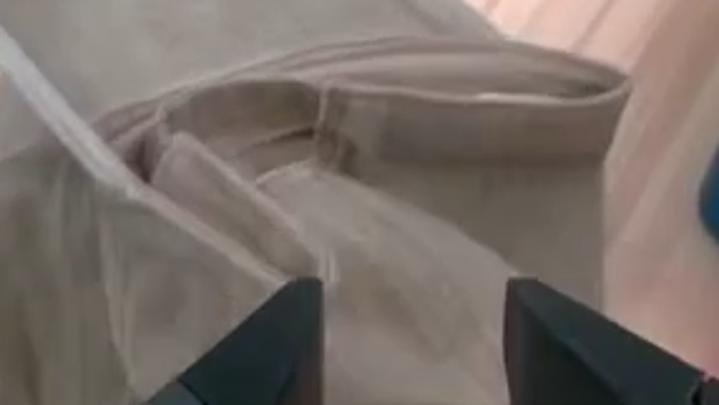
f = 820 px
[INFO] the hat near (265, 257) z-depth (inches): 8.2
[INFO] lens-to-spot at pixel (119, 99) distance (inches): 9.8
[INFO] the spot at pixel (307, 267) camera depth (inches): 8.1
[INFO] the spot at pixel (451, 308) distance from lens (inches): 8.7
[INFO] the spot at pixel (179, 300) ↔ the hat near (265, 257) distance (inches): 0.9
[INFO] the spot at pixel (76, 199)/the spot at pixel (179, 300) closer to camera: spot at pixel (179, 300)
